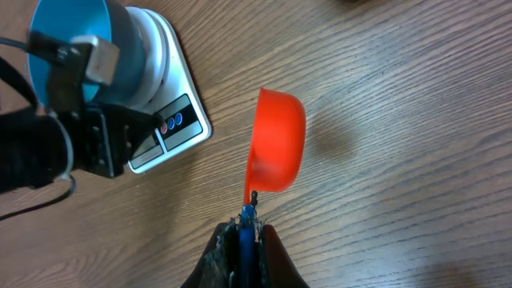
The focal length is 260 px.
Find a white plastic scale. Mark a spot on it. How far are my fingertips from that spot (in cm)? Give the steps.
Where the fingertips would meet: at (253, 238), depth ≈ 9.5 cm
White plastic scale: at (166, 95), depth ≈ 34.6 cm
Ahead = object depth - fingertip depth = 34.6 - 9.5 = 25.1 cm
Right of the fingertips ≈ -11.7 cm
Down from the fingertips ≈ -9.8 cm
Distance = √(ahead² + right² + down²) = √(25.1² + (-11.7)² + (-9.8)²) = 29.4 cm
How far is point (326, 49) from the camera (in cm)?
27.7
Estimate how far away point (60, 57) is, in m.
0.236
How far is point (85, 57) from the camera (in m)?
0.227
